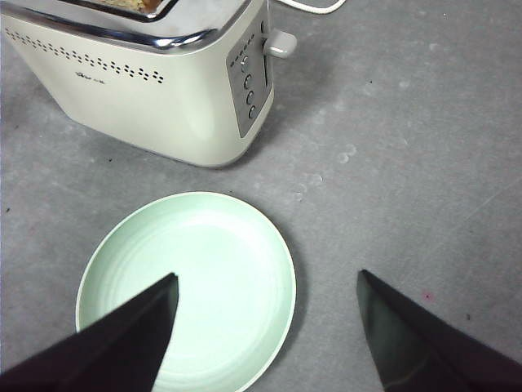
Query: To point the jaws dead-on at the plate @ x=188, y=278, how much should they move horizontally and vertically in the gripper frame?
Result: Left by 3.1 inches, then down by 5.4 inches.
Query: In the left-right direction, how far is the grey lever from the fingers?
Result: Right by 0.5 inches.
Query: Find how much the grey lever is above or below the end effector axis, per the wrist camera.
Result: Up by 3.1 inches.
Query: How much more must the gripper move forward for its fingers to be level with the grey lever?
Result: 10.7 inches.
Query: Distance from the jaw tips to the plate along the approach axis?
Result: 8.2 inches.
